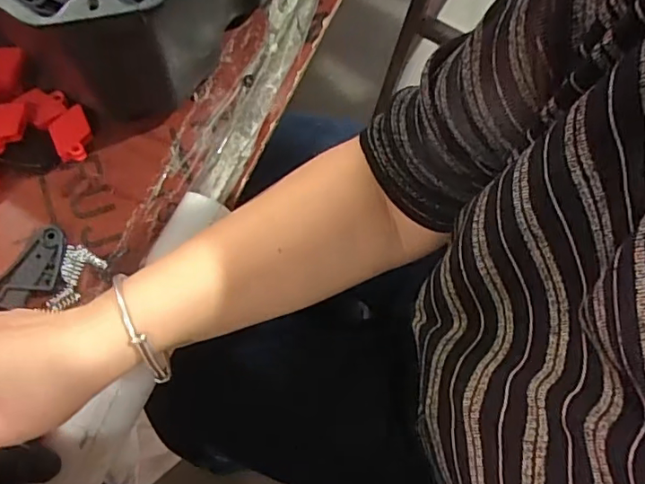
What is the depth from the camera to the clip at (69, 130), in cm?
41.7
